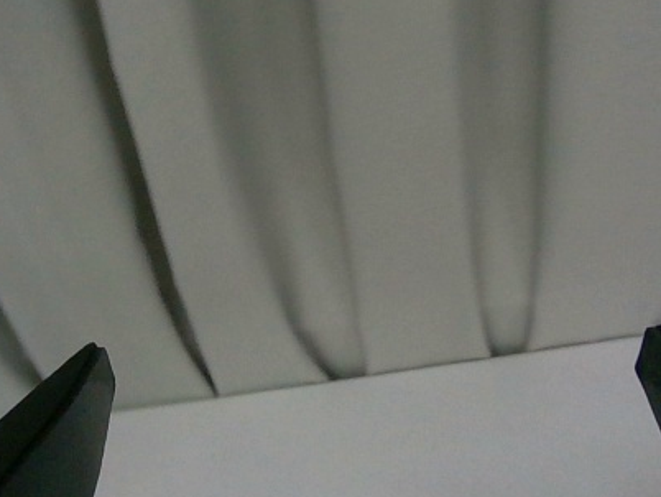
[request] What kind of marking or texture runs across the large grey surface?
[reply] It has long folds running down it, with dark shadows in the creases.
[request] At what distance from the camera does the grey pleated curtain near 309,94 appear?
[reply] 15.1 in
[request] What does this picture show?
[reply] A grey, pleated curtain-like surface meets a plain pale surface along a slightly slanted edge, with dark gripper fingers at the left and right sides.
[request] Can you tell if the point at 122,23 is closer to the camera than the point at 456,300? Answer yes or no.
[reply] yes
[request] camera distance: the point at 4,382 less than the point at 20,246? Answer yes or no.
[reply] no
